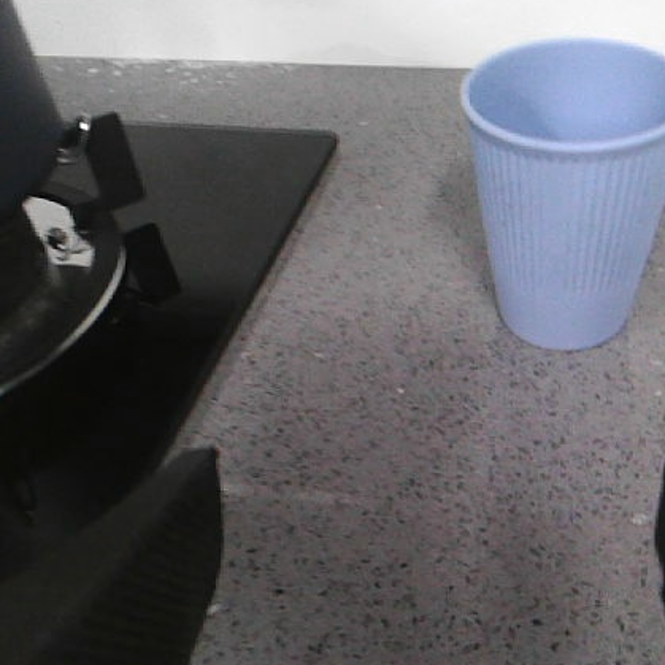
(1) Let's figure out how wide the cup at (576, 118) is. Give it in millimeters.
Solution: The true width of the cup at (576, 118) is 71 mm.
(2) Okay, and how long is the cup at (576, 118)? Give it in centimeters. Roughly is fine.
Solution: The length of the cup at (576, 118) is about 12 cm.
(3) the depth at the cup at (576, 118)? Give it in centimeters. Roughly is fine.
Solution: The distance from the camera to the cup at (576, 118) is 32 cm.
